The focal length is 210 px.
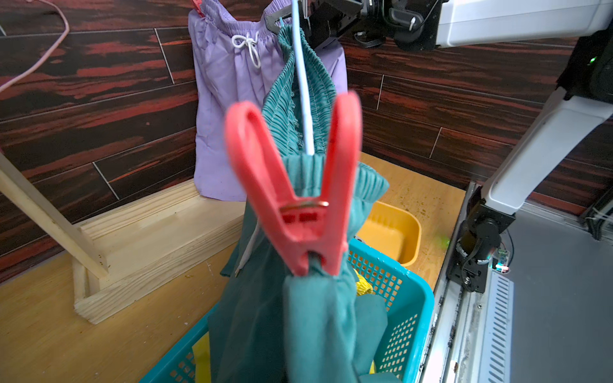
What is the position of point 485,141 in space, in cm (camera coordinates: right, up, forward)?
(50.3, 14.5, 63.2)

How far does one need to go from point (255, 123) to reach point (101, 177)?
2.192ft

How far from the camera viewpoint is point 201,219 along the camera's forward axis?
0.554 metres

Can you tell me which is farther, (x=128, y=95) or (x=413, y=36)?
(x=128, y=95)

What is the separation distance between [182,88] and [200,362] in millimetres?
672

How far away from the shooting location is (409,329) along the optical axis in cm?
30.0

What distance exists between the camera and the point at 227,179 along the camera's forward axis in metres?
0.604

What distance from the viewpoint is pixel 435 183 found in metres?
0.708

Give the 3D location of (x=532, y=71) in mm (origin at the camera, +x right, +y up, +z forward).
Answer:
(522, 276, 514)

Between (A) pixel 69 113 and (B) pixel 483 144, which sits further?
(B) pixel 483 144

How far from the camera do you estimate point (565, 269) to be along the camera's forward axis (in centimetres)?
48.7

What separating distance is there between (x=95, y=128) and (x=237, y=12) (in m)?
0.456

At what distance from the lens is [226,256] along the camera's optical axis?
48.8 centimetres

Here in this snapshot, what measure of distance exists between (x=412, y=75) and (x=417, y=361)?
30.32 inches

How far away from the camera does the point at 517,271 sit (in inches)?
18.88

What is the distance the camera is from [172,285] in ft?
1.425

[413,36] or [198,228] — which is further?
[198,228]

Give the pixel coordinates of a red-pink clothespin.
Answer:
(305,229)
